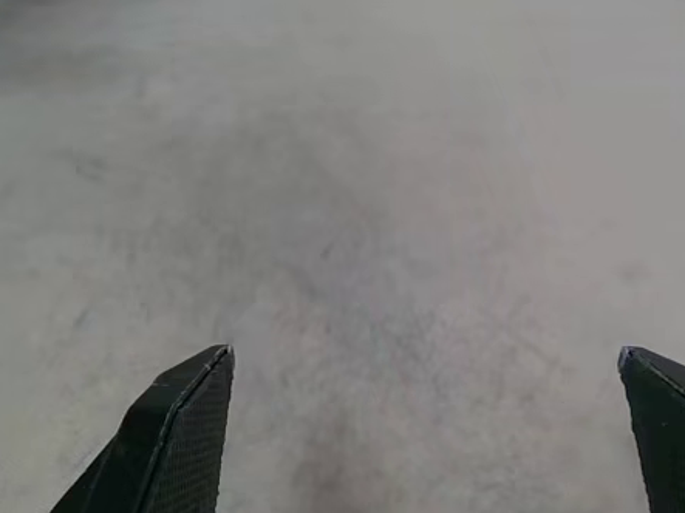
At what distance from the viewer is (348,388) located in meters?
0.154

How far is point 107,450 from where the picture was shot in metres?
0.075

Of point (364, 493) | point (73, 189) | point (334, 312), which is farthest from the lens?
point (73, 189)

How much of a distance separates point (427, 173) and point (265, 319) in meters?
0.082

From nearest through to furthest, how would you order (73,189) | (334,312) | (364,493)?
(364,493) < (334,312) < (73,189)

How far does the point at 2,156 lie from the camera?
8.94 inches

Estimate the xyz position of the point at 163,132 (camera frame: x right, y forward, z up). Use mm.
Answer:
(-67, 236, 47)

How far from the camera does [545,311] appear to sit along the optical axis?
17.0 cm

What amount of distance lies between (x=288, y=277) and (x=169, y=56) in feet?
0.491

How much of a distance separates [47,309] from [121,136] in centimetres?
8.4

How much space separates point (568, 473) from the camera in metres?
0.135

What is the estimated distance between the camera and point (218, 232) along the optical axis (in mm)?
196

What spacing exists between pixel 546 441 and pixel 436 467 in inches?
1.07

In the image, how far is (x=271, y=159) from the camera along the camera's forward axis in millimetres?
223

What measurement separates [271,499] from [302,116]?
153mm

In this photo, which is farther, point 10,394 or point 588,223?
point 588,223

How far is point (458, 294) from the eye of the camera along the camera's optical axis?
0.575 feet

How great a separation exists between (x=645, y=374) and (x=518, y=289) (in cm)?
8.3

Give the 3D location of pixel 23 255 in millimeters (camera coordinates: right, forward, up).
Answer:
(-97, 190, 0)

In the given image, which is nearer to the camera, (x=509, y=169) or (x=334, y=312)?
(x=334, y=312)

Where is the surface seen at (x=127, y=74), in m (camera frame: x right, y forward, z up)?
(-0.091, 0.267, 0.077)

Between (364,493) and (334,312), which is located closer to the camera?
(364,493)

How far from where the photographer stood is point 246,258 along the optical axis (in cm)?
18.8
